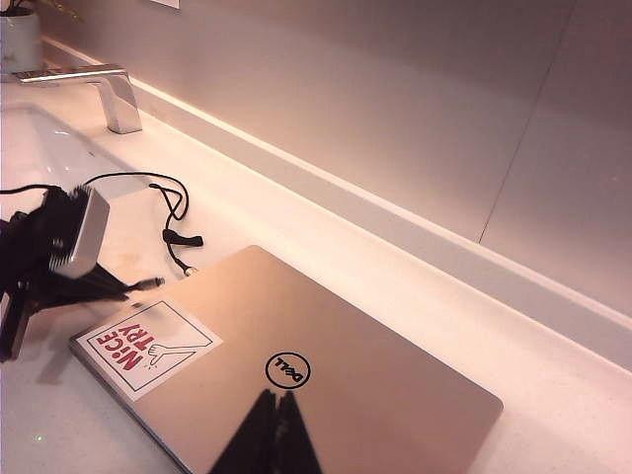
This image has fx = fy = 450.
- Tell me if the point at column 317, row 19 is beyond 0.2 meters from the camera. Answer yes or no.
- Yes
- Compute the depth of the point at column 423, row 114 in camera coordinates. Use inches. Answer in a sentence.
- Along the camera's viewing axis, the point at column 423, row 114 is 21.4 inches out.
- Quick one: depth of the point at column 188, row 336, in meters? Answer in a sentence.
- Along the camera's viewing axis, the point at column 188, row 336 is 0.416 meters out.
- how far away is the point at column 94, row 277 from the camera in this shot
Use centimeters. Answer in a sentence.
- The point at column 94, row 277 has a depth from the camera of 41.5 centimeters.
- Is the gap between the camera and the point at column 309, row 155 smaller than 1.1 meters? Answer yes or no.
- Yes
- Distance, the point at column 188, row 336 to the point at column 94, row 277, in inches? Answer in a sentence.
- The 3D distance between the point at column 188, row 336 and the point at column 94, row 277 comes to 4.0 inches.
